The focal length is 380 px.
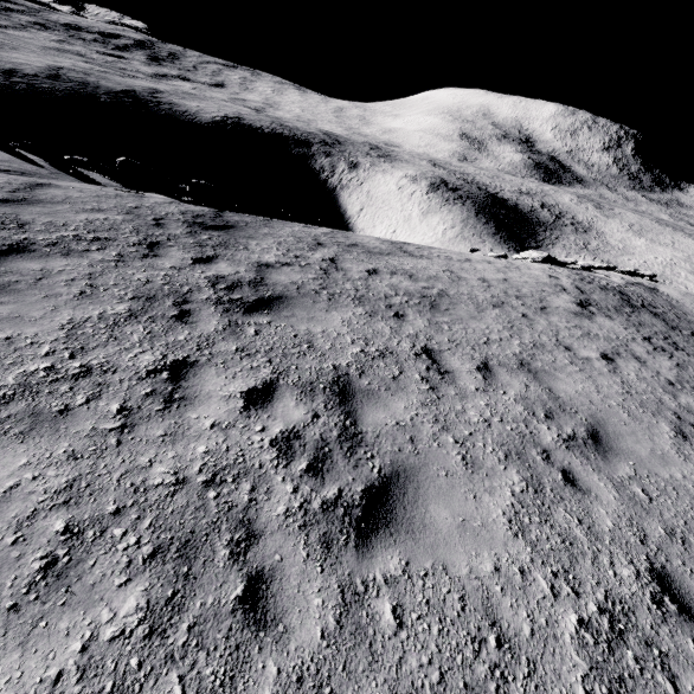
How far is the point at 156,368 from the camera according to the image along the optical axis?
15.1ft

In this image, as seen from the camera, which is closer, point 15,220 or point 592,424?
point 592,424

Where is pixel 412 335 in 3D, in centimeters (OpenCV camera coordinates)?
(124, -22, 720)

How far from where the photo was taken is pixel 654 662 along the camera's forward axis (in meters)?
3.24

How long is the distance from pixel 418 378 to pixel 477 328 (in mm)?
3061

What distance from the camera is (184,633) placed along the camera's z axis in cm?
254

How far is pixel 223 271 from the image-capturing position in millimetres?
7378

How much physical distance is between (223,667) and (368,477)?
203 centimetres

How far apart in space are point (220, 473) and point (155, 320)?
113 inches

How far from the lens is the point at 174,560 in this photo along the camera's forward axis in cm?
289

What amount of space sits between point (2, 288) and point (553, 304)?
497 inches

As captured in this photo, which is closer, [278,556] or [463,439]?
[278,556]

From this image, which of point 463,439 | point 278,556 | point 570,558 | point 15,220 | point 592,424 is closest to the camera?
point 278,556

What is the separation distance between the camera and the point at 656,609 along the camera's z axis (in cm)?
367

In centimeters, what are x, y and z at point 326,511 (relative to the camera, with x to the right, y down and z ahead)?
(-20, 155, 360)

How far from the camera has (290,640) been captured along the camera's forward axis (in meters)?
2.67

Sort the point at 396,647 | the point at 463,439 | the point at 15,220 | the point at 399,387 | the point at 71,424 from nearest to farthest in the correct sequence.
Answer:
the point at 396,647
the point at 71,424
the point at 463,439
the point at 399,387
the point at 15,220

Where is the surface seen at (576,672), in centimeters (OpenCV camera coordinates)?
(179, 254, 301)

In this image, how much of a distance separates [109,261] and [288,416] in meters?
4.62

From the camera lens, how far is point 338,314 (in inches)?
281

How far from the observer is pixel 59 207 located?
793cm

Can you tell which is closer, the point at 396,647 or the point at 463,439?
the point at 396,647

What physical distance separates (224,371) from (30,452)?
2094mm
